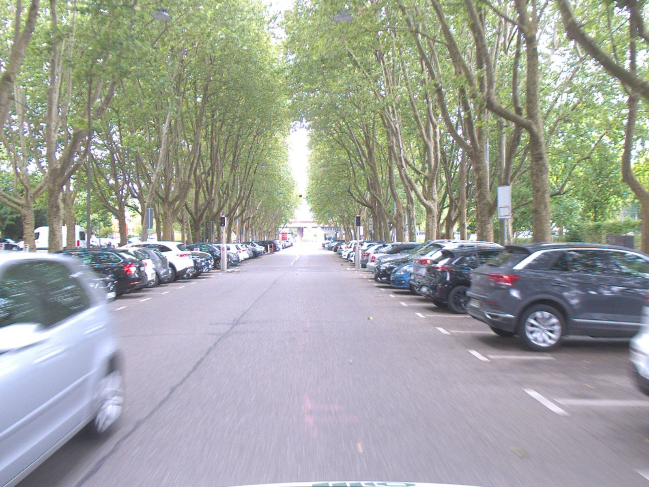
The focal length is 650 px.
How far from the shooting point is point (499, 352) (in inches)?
364

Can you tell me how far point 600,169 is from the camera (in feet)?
178

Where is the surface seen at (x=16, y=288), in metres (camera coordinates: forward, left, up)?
(4.57, 2.14, -0.30)

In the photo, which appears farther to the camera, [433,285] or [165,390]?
[433,285]

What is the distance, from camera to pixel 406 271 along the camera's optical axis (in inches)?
775

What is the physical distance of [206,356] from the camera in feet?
28.8

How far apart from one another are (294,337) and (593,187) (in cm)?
4137

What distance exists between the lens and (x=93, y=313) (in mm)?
4819

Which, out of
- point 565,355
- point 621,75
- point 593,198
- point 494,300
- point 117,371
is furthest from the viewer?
point 593,198

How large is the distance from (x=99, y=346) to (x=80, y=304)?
0.32 metres

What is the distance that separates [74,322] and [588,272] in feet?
25.2

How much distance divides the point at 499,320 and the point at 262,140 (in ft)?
226

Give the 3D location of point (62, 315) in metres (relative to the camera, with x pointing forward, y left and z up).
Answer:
(3.95, 1.58, -0.41)

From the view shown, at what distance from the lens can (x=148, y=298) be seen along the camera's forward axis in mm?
19095

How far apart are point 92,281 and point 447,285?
10.0m

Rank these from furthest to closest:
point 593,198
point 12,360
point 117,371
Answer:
1. point 593,198
2. point 117,371
3. point 12,360

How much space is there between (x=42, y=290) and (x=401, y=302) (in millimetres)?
12616

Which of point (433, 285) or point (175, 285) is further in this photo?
point (175, 285)

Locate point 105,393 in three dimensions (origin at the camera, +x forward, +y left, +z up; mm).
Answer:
(5048, 1680, -1093)

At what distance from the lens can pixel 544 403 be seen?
246 inches

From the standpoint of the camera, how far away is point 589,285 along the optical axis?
9.37m

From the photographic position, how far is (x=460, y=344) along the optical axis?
9791mm
